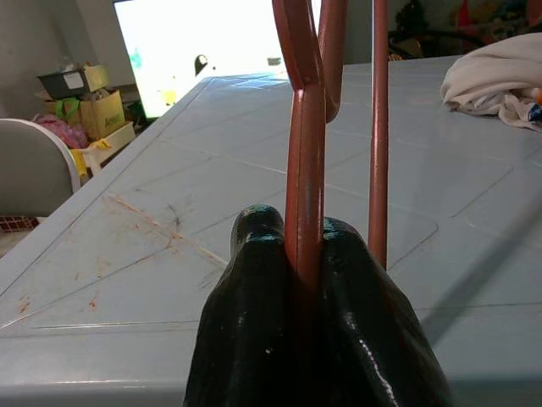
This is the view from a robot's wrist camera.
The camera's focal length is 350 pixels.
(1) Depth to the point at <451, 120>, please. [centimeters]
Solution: roughly 35.5 cm
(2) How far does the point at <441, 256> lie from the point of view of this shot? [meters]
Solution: roughly 0.178 m
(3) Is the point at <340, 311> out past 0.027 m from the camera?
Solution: yes
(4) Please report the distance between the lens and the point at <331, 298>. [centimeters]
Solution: roughly 6.3 cm
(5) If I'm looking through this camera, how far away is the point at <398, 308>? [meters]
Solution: roughly 0.061 m
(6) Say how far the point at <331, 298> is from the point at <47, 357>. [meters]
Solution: roughly 0.157 m
